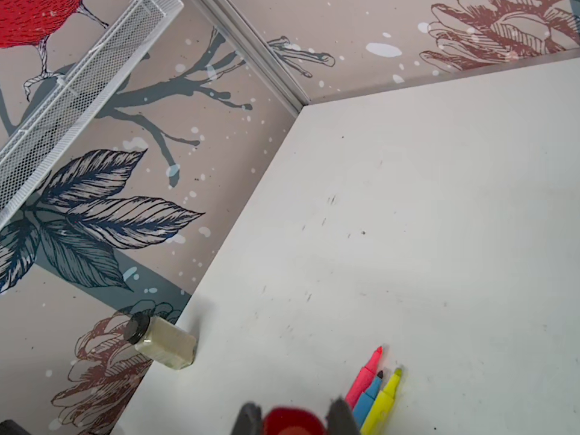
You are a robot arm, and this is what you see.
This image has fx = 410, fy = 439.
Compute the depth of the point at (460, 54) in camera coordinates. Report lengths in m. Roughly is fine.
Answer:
0.60 metres
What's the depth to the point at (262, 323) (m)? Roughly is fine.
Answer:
0.59 metres
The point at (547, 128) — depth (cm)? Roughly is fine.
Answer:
44 centimetres
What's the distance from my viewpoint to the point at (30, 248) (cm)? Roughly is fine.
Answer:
66 centimetres
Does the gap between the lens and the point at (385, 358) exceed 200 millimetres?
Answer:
Yep
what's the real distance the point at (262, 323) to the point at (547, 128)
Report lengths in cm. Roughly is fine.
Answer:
43 centimetres
